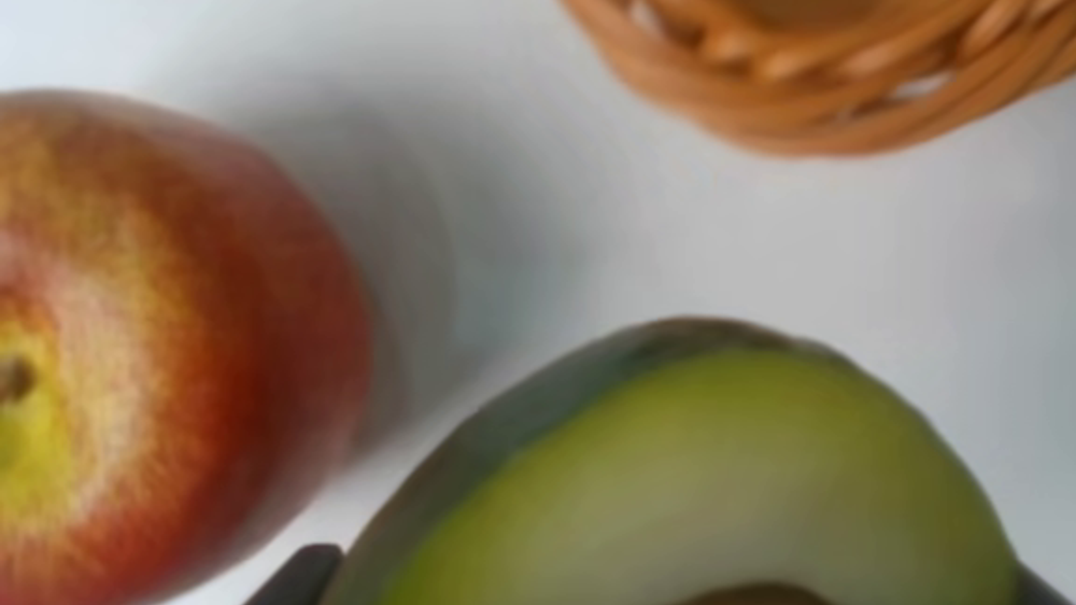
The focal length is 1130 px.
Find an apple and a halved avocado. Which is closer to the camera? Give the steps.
Apple: at (184, 318), depth ≈ 15.1 cm
Halved avocado: at (686, 460), depth ≈ 9.2 cm
Compare the depths: 9.2 < 15.1
Answer: halved avocado
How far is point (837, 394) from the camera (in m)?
0.096
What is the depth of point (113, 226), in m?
0.151
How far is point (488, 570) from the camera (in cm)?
8.6
